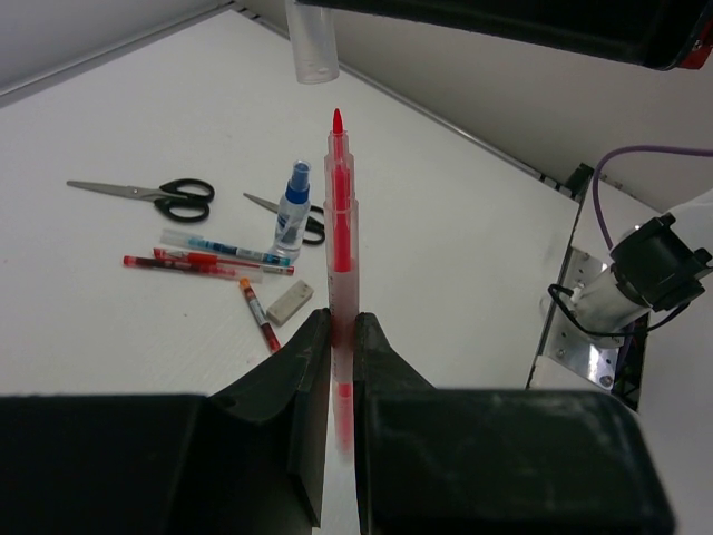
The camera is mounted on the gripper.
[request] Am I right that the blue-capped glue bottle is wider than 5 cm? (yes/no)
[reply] no
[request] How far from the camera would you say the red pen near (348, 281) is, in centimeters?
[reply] 13.5 cm
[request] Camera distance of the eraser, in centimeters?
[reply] 45.5 cm
